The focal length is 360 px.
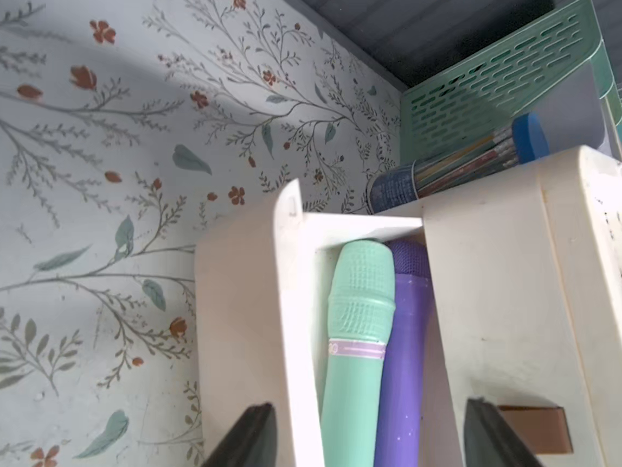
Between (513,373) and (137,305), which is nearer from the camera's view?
(513,373)

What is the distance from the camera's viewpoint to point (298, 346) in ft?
0.504

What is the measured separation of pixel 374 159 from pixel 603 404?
0.373 metres

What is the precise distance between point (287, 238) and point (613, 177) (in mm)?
213

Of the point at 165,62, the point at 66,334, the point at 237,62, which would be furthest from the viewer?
the point at 237,62

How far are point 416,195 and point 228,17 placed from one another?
10.15 inches

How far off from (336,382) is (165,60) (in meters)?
0.265

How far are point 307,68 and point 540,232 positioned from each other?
1.087 feet

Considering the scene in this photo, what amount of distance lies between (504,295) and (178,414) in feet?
0.731

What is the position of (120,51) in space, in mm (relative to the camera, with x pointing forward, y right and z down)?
(287, -137, -126)

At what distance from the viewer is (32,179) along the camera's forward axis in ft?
0.786

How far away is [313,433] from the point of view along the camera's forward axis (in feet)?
0.493

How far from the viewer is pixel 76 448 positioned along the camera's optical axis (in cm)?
22.8

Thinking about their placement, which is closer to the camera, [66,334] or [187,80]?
[66,334]

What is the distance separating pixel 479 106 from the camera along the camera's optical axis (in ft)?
1.480

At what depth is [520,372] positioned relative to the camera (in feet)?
0.617

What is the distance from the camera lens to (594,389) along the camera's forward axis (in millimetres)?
162

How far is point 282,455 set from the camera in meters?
0.150

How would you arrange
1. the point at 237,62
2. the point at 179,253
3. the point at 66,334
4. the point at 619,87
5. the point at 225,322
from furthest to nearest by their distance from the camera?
the point at 619,87 > the point at 237,62 > the point at 179,253 > the point at 66,334 > the point at 225,322

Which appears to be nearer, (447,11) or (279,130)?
(279,130)

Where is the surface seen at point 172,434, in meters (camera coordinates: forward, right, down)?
(0.261, -0.087, 0.122)

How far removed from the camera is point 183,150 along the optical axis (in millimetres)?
305

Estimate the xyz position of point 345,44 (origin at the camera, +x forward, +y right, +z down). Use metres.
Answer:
(0.505, 0.052, -0.252)
